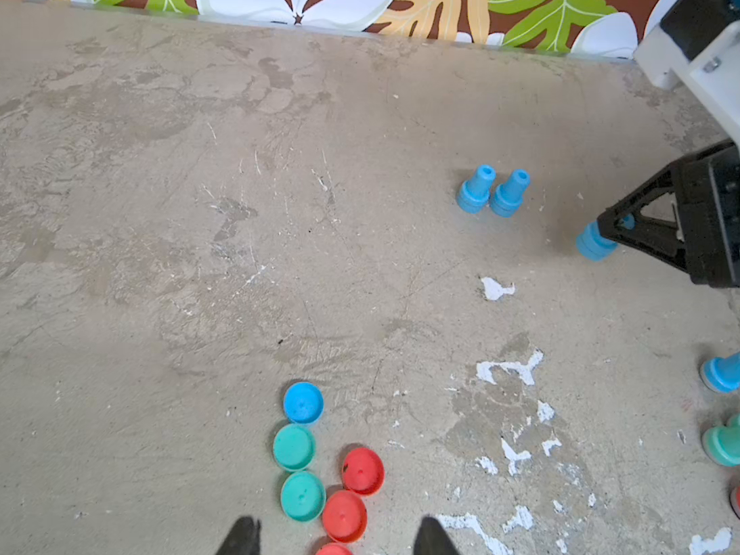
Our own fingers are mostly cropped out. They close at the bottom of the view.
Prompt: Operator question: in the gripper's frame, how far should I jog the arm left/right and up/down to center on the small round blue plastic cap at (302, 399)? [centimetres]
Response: left: 2.4, down: 10.8

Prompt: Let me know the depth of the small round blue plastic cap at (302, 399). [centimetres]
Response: 29.7

